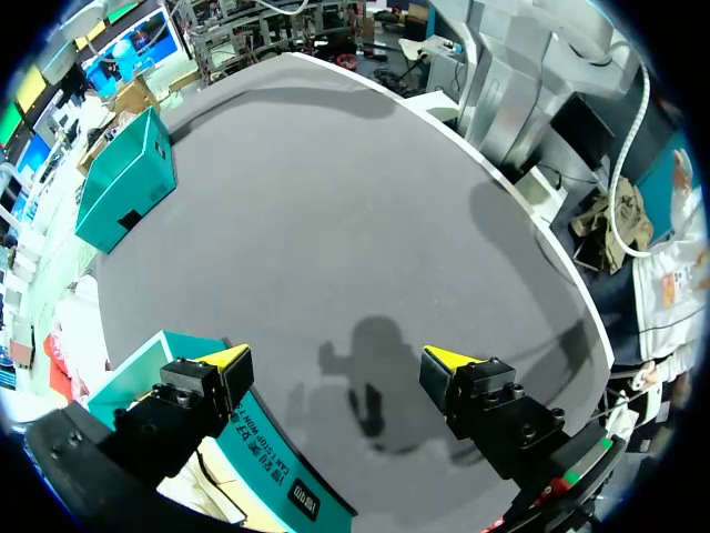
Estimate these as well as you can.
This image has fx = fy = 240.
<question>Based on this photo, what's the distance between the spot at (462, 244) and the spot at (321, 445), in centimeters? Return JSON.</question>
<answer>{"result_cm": 39.1}</answer>
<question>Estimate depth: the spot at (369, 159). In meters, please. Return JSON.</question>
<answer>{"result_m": 0.437}</answer>
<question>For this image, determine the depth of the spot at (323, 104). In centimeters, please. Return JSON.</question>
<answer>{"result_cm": 52.0}</answer>
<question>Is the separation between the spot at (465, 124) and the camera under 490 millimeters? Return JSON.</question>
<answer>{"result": false}</answer>
